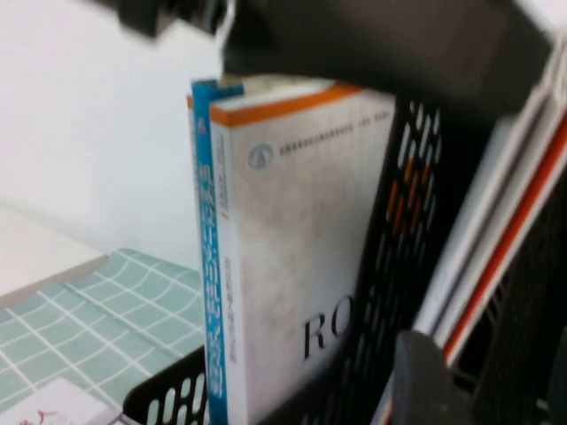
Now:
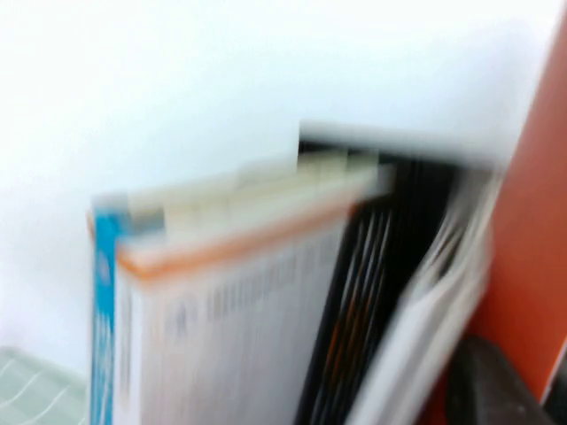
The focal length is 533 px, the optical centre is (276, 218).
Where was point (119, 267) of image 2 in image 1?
[212, 121]
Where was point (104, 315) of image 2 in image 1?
[205, 164]
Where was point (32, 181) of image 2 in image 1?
[135, 98]
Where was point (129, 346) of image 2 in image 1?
[224, 179]
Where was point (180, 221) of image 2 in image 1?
[256, 87]
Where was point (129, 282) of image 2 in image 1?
[221, 129]
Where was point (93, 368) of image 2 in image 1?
[200, 206]
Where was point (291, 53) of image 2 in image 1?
out of view
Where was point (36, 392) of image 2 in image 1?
[153, 279]
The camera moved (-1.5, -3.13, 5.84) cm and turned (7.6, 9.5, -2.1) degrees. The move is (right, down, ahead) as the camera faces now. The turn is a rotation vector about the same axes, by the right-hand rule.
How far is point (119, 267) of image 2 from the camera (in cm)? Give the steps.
In image 1: (212, 121)
Lens distortion: small
Corrected for the turn = (212, 121) rotated by (-7.6, -9.5, 2.1) degrees = (124, 187)
Parallax in y = 187 - 267 = -80 px
Pixels from centre = 187 - 218 = -31 px
Depth = (focal length * move down - pixels from centre * move ahead) / parallax = (533 * (-3.13) - (-31) * 5.84) / (-80) = (-1668.29 - (-181.04)) / (-80) = -1487.25 / (-80) = 18.6 cm
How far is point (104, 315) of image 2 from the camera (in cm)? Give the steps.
In image 1: (205, 164)
Lens distortion: small
Corrected for the turn = (205, 164) rotated by (-7.6, -9.5, 2.1) degrees = (113, 230)
Parallax in y = 230 - 315 = -85 px
Pixels from centre = 230 - 218 = 12 px
Depth = (focal length * move down - pixels from centre * move ahead) / parallax = (533 * (-3.13) - 12 * 5.84) / (-85) = (-1668.29 - 70.08) / (-85) = -1738.37 / (-85) = 20.5 cm
